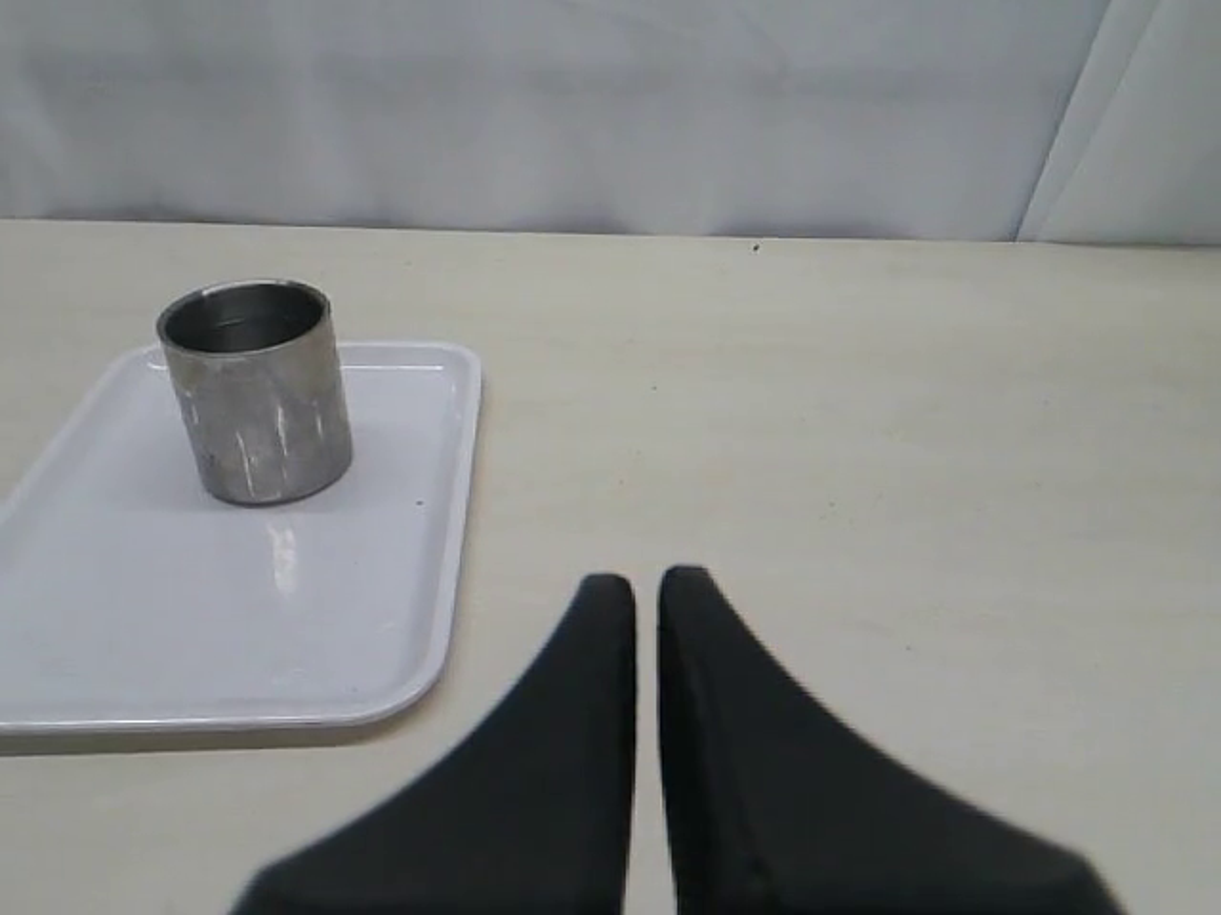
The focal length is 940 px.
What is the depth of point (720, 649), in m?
0.095
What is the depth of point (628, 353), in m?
0.570
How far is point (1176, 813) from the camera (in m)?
0.323
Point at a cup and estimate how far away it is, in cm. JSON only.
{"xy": [252, 361], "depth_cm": 39.7}
